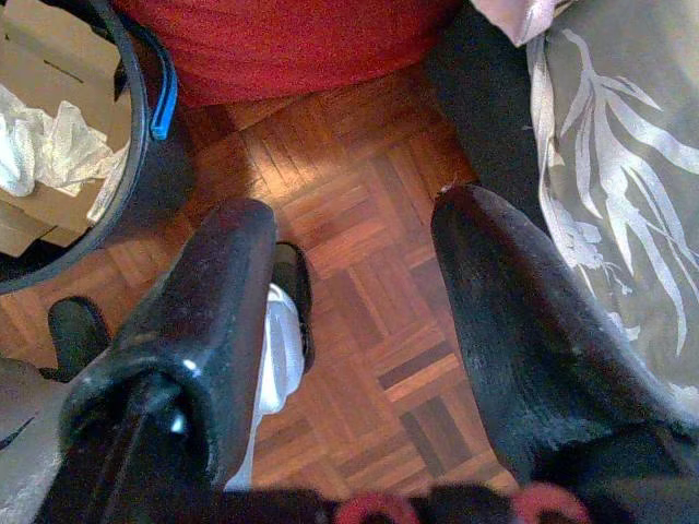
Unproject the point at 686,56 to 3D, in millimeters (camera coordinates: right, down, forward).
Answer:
(198, -118, 259)

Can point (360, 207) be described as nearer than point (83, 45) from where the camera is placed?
No

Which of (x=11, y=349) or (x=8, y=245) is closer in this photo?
(x=8, y=245)

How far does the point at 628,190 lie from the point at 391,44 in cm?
30.2

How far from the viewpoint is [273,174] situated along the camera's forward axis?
0.642m

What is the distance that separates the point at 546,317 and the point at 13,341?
79.1 cm

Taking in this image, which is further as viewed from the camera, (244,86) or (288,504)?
(244,86)

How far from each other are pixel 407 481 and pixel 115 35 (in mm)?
710

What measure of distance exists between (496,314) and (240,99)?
58.9cm

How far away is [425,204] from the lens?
0.659 metres

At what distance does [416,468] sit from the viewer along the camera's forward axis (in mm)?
714

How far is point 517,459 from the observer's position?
6.7 cm

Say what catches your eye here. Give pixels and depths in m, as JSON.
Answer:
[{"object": "grey leaf-patterned cloth", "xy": [623, 164], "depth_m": 0.318}, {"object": "bin", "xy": [137, 121], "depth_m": 0.359}]

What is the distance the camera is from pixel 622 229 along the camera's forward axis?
1.137ft

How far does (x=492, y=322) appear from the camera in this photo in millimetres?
72

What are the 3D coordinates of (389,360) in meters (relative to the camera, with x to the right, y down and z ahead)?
(0.062, 0.164, 0.691)

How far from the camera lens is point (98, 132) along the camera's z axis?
0.481m

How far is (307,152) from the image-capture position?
63.9 cm
